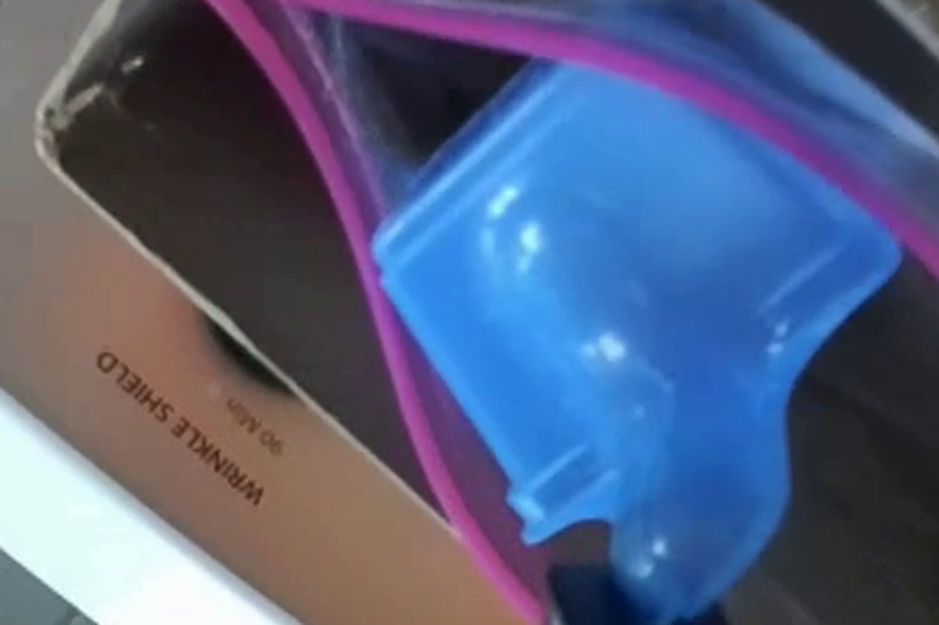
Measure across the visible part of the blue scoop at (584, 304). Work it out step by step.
Real size ≈ 4.6 cm
Opposite edges: (407, 201), (785, 422)
Size in the image = √((785 − 407)² + (422 − 201)²) = 438 px
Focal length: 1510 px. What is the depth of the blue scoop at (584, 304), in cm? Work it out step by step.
Distance from the camera = focal length × real size ÷ size in the image = 1510 × 4.6 ÷ 438 = 15.9 cm
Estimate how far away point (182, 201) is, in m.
0.247
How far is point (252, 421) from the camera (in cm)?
36.1
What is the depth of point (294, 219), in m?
0.250
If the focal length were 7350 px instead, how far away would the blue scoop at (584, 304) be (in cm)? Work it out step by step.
Distance from the camera = focal length × real size ÷ size in the image = 7350 × 4.6 ÷ 438 = 77.2 cm
